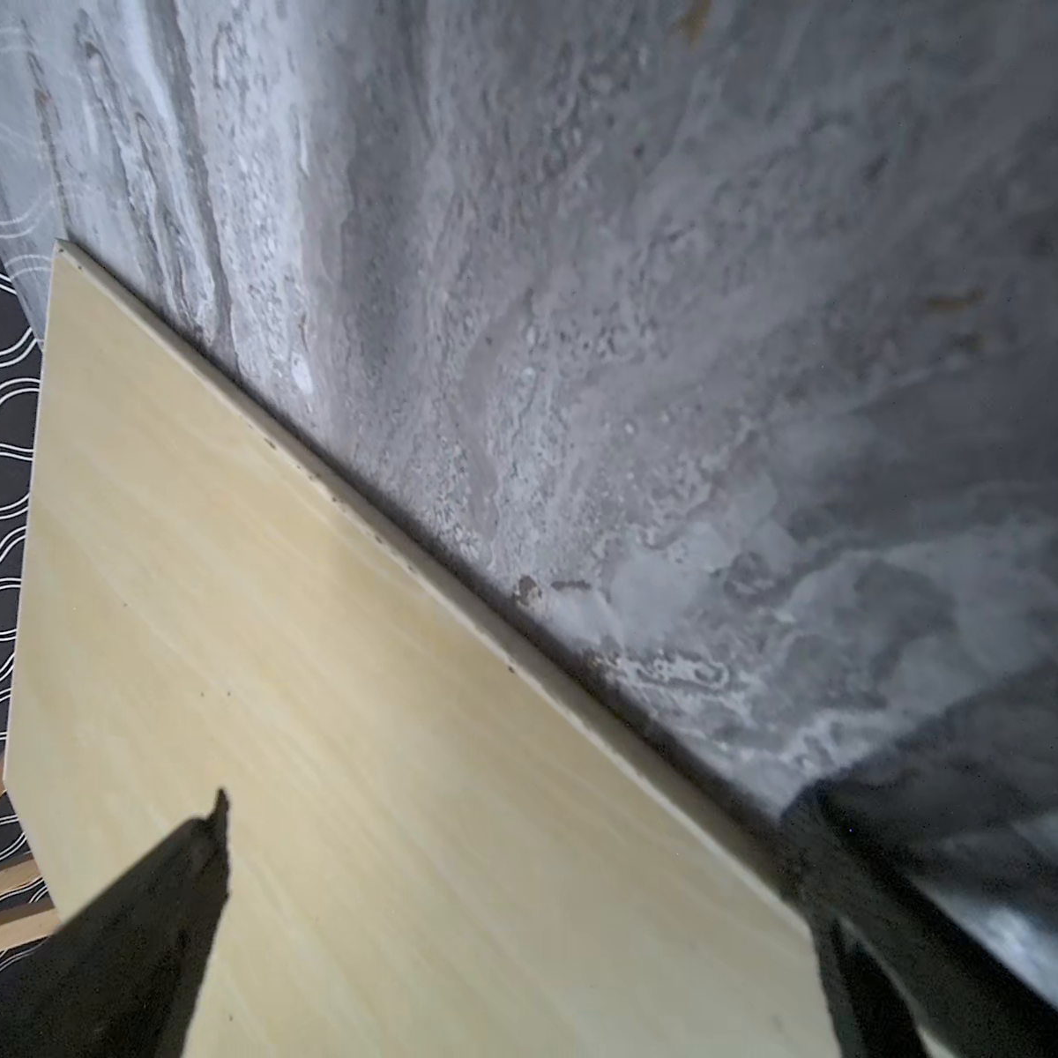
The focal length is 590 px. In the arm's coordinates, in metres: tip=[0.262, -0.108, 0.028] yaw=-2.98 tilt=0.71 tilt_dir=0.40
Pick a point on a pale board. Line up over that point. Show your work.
Pale board: at (383, 778)
Spot straight below the gripper: (600, 754)
Error right in the picture ≈ -0.053 m
Error up in the picture ≈ -0.045 m
Picture right, in the arm's axes = (cos(yaw), sin(yaw)) = (cos(-2.98), sin(-2.98)) = (-0.987, -0.161)
Picture up, in the arm's axes = (-sin(yaw), cos(yaw)) = (0.161, -0.987)
Move = error right × picture right + error up × picture up = -0.053 × (-0.987, -0.161) + (-0.045) × (0.161, -0.987) = (0.045, 0.053) m
Goal = tip + move = (0.262, -0.108) + (0.045, 0.053) = (0.307, -0.055) m
Length of the move = √(0.045² + 0.053²) = 0.070 m
Lined up before the move (within 0.02 m)? 0.070 ≥ 0.02, so no
